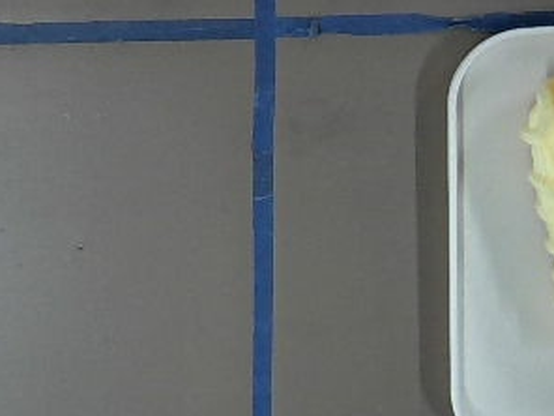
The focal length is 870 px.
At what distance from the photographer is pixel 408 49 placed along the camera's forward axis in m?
0.43

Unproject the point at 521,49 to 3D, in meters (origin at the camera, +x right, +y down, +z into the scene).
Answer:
(0.117, -0.077, 0.432)

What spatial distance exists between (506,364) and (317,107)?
0.17 meters

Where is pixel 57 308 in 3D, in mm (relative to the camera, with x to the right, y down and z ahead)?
(-114, 52, 444)

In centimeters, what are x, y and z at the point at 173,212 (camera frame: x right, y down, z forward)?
(-5.2, 0.2, 43.7)

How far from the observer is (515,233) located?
458 millimetres

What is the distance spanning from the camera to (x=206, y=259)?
17.57 inches

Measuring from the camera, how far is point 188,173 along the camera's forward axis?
43.3cm

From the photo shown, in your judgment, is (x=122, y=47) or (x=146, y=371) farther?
(x=146, y=371)

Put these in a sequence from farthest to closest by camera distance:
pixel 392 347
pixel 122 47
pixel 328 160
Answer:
pixel 392 347 > pixel 328 160 > pixel 122 47

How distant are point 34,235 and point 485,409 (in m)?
0.25

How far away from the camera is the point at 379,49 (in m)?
0.43

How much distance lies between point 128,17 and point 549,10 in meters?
0.20

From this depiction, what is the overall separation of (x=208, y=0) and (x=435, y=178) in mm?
144

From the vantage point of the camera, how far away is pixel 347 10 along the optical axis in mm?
420

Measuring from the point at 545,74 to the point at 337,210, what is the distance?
0.393 feet

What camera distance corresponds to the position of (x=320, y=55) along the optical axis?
0.42 meters

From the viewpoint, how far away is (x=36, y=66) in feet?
1.34

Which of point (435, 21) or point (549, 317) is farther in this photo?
point (549, 317)

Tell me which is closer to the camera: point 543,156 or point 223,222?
point 543,156

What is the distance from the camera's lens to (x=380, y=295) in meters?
0.46

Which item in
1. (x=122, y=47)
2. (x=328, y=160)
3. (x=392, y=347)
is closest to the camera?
(x=122, y=47)

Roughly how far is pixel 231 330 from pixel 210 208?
6.7 cm
